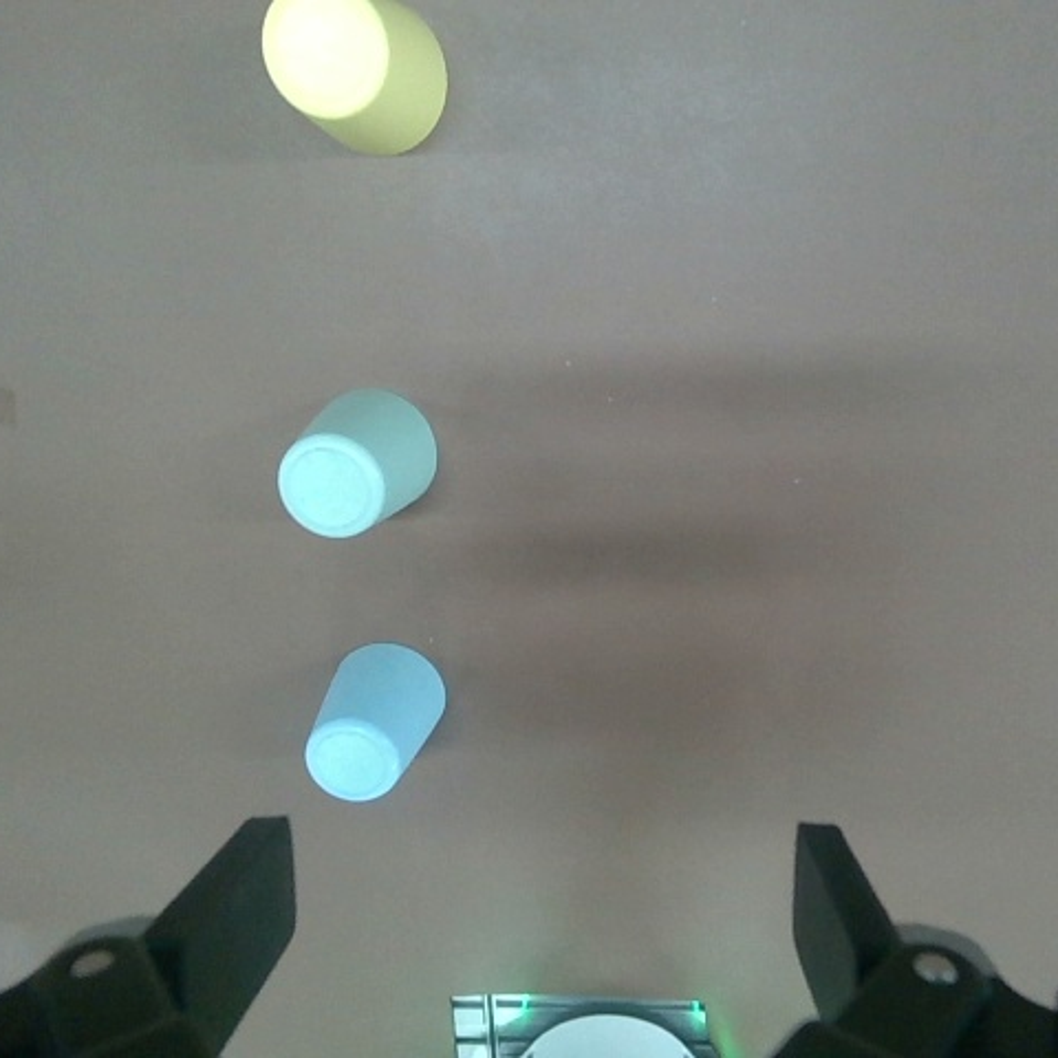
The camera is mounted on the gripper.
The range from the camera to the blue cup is 49.6 centimeters.
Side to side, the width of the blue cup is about 6.5 centimeters.
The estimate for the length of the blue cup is 10.3 centimeters.
